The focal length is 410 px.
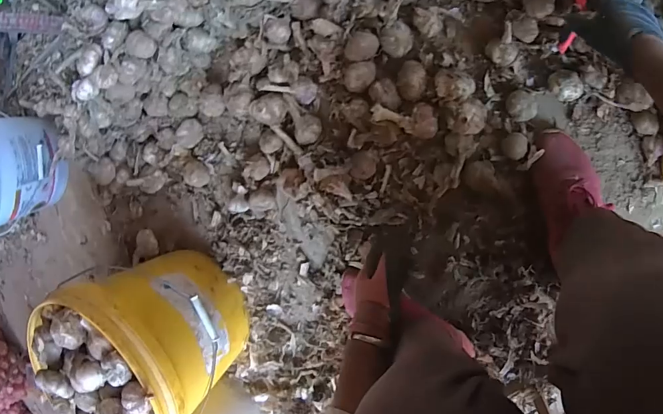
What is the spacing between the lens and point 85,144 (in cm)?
64.9

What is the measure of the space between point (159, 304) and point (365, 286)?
0.30 metres

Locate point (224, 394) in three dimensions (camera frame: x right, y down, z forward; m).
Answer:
(-0.222, 0.375, 0.751)

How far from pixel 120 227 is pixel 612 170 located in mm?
937

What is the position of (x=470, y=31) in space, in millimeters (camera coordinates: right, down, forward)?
(204, -270, 554)

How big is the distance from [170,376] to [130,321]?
88 mm

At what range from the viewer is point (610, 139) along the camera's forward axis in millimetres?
523

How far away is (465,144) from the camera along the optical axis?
0.56m

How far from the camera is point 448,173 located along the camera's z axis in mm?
592

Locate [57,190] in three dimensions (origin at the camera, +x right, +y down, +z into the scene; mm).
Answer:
(-641, -56, 808)

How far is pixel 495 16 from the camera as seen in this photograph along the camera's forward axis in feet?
1.75

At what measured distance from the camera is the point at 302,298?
28.66 inches

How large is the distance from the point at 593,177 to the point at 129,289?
0.69 m

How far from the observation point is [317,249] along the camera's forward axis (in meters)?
0.70

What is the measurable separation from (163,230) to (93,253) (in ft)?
0.80

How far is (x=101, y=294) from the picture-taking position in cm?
47.3

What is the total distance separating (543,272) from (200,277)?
0.57 m

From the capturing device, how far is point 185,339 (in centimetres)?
54.8
